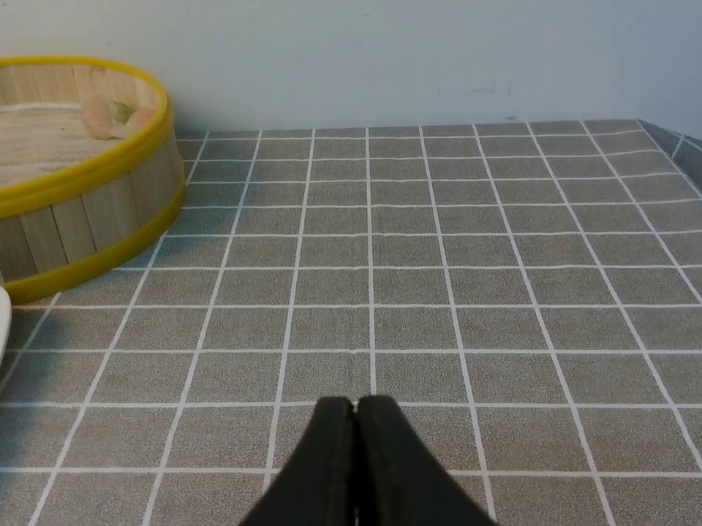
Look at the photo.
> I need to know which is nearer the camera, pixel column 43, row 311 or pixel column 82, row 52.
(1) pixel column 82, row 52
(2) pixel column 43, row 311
2
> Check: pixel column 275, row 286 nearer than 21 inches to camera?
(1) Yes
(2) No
1
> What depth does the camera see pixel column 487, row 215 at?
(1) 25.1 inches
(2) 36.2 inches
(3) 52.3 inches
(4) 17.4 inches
4
